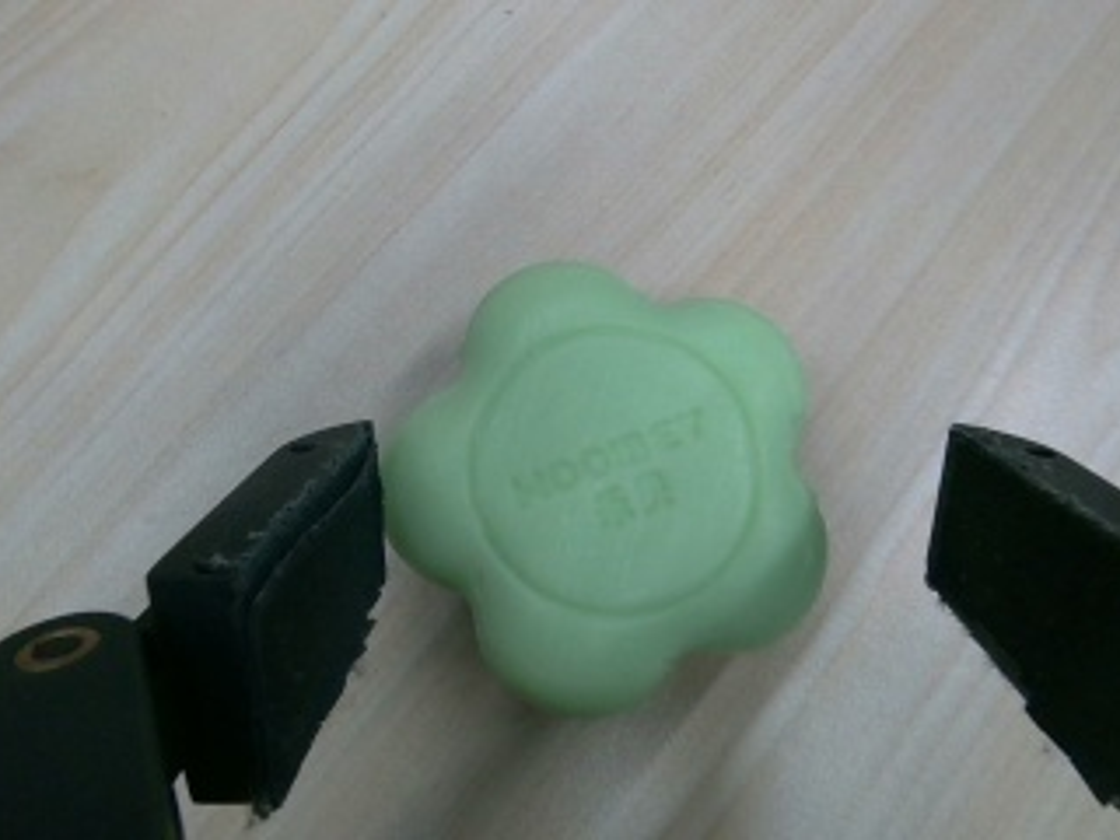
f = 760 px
> Exceeds 2.9 centimetres in width: the green soap? Yes or no?
Yes
